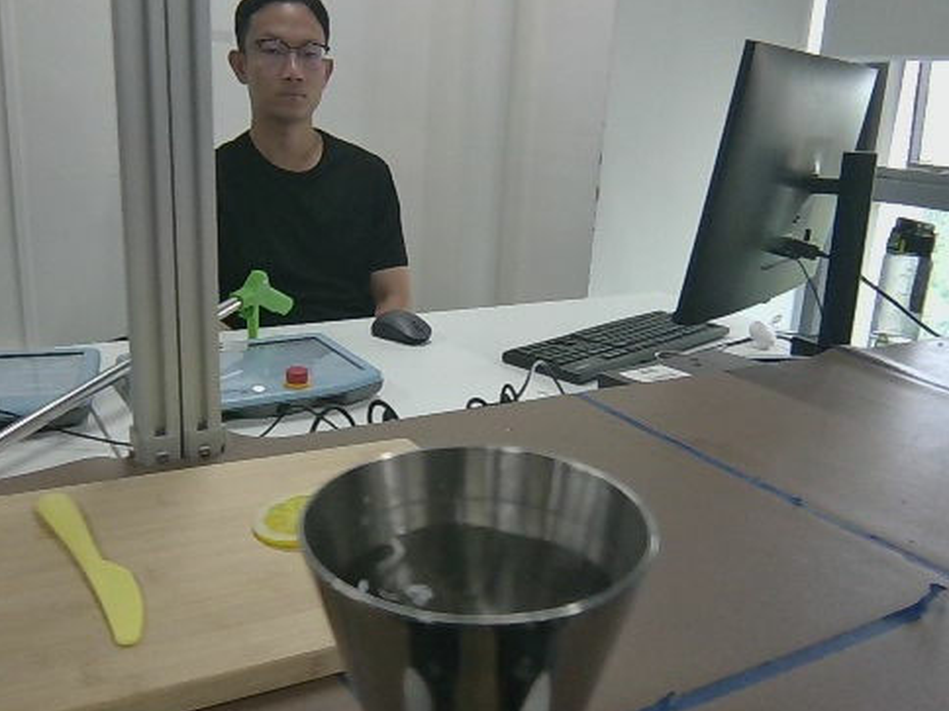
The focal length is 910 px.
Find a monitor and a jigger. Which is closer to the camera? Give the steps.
Monitor: at (795, 167), depth ≈ 114.1 cm
Jigger: at (481, 568), depth ≈ 15.1 cm
Compare the depths: 15.1 < 114.1
Answer: jigger
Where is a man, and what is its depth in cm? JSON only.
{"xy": [306, 200], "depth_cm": 179.3}
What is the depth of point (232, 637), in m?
0.457
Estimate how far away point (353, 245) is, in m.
1.825
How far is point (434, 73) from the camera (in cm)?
288.2
